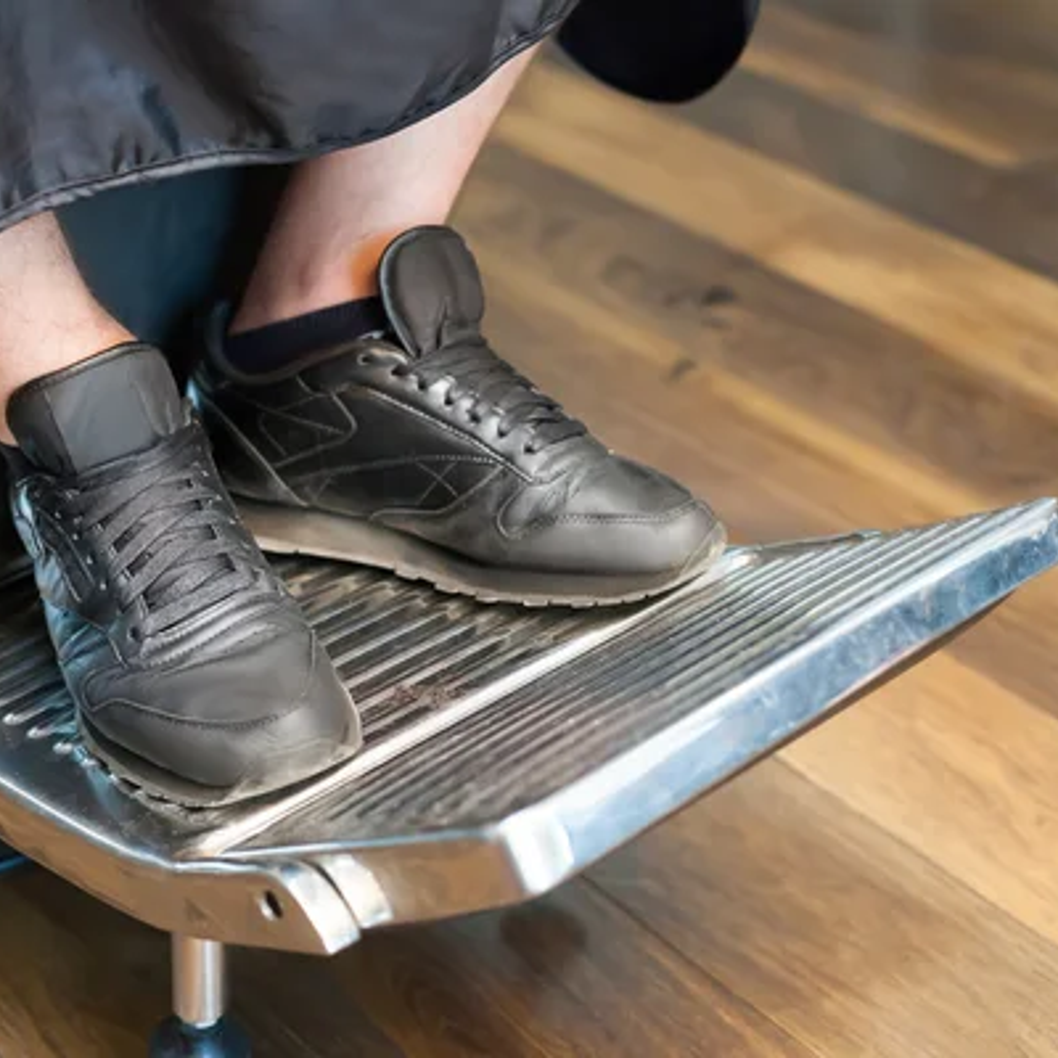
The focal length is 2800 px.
The span of the black leather sneaker at (445,456) along its longest direction is 0.9 feet.
Along the camera's viewing axis, the shoe tongue at (96,411) is 4.4 feet out.
The black leather sneaker at (445,456) appears at a camera distance of 4.7 feet.
